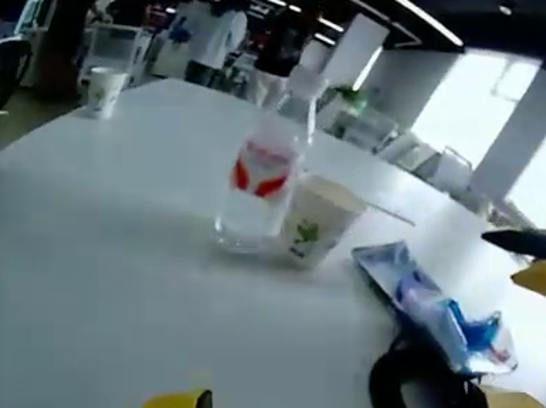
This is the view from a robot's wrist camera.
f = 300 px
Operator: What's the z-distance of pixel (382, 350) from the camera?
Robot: 0.236 m
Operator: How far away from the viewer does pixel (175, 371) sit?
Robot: 0.159 m
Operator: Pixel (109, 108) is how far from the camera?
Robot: 0.467 m
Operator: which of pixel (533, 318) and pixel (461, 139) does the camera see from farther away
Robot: Pixel (461, 139)
